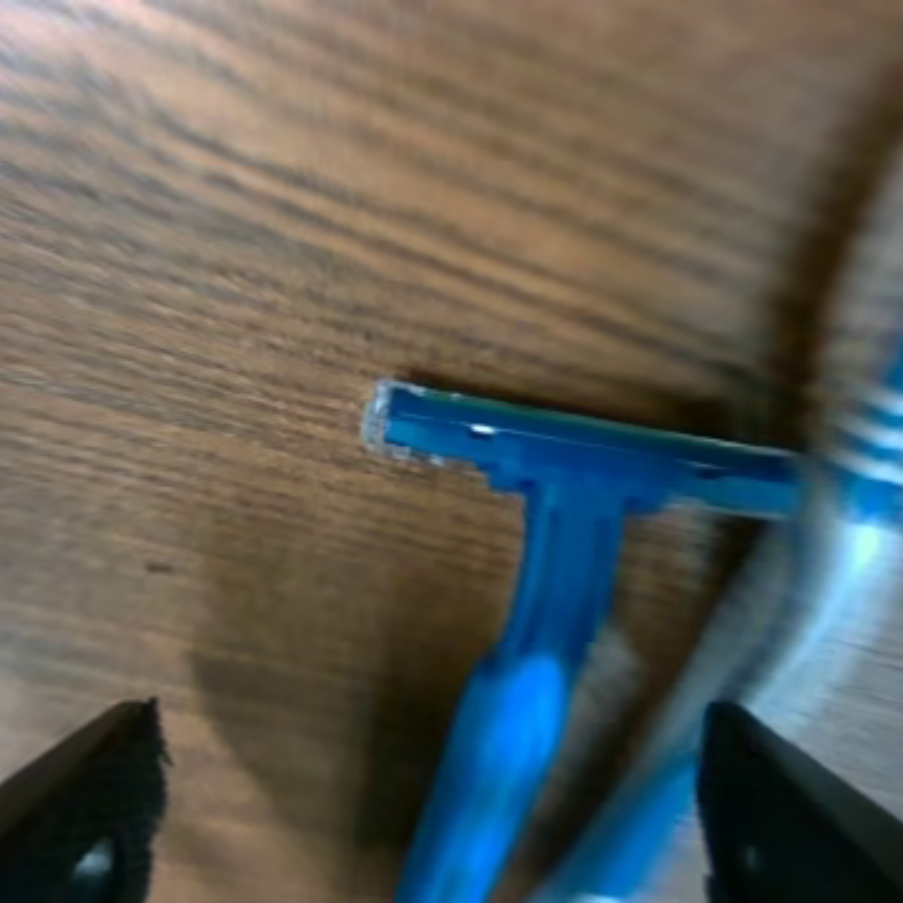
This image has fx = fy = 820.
Q1. How far away from the fingertips is the blue razor seen at [598, 472]?
A1. I'd put it at 4.0 cm.

